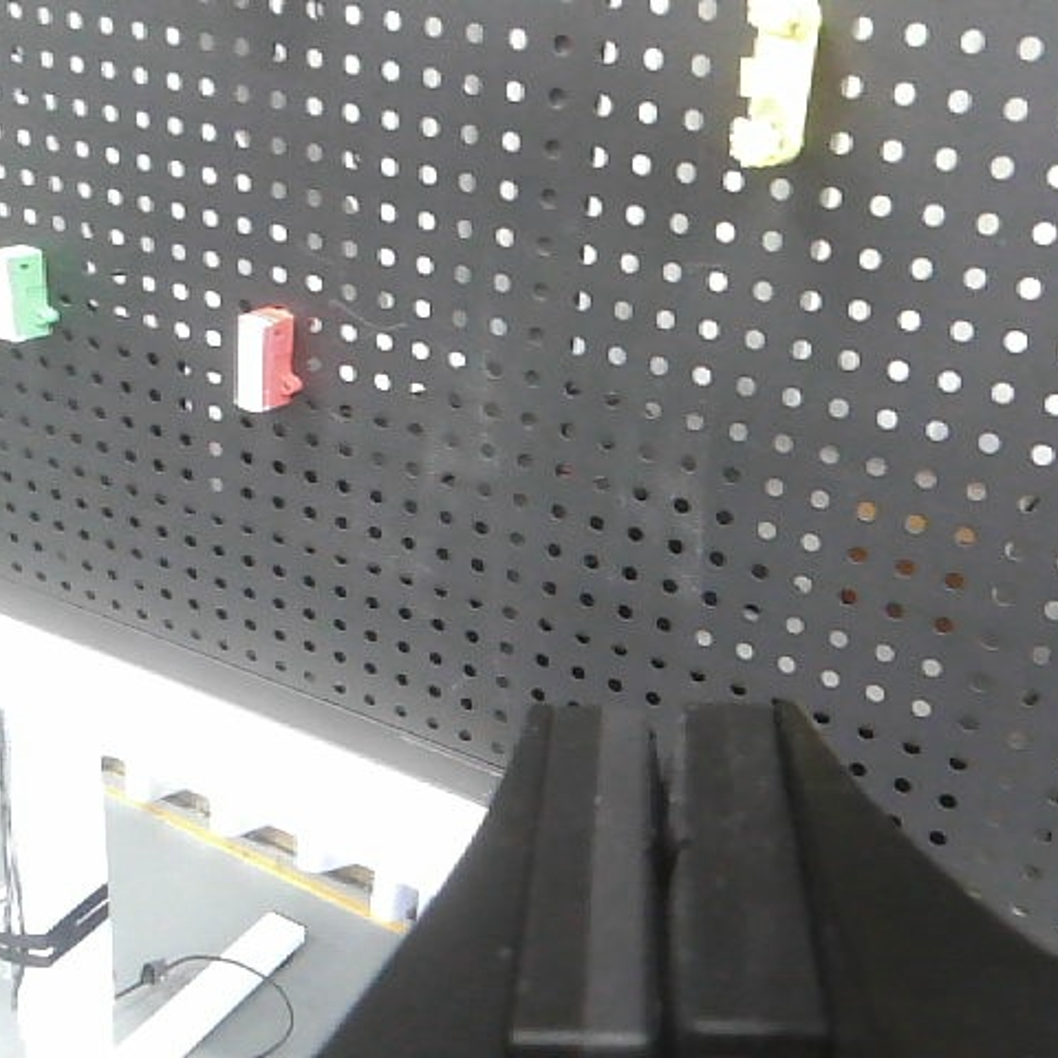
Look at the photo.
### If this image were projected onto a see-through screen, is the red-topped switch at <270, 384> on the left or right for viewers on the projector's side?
left

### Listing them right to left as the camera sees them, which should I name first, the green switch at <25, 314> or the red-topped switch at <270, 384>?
the red-topped switch

